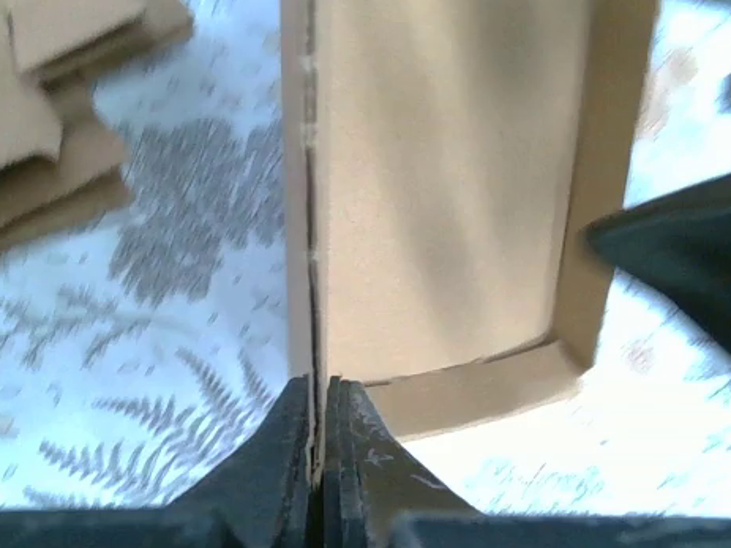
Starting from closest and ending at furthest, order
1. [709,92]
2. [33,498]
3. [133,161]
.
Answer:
1. [33,498]
2. [133,161]
3. [709,92]

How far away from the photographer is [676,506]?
35.1 cm

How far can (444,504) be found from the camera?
7.9cm

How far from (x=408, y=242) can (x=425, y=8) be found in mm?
91

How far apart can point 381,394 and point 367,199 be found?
9.2 cm

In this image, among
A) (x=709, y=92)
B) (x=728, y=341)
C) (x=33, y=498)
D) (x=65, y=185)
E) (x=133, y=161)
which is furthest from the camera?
(x=709, y=92)

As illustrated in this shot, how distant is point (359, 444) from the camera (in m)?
0.099

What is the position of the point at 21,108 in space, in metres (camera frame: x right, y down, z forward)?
(-0.144, -0.069, 0.280)

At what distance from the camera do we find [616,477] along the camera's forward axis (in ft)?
1.135

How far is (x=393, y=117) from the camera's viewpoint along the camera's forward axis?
265 mm

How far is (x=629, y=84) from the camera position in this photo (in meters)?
0.274

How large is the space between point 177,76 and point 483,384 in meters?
0.208

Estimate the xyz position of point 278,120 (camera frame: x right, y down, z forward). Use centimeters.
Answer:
(-4.3, -7.5, 33.8)

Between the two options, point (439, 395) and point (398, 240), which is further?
point (439, 395)

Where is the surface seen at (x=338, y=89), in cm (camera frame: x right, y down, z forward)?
(-1.0, -6.7, 25.3)

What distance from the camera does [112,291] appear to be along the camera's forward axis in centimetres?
30.6

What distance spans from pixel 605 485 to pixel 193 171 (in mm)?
258

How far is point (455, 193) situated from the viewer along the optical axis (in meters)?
0.289

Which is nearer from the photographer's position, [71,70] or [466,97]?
[466,97]

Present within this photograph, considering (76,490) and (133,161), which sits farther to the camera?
(133,161)

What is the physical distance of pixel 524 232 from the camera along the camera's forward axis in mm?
309

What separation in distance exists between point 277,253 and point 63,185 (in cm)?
10.3

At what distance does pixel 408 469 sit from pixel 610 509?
0.965ft
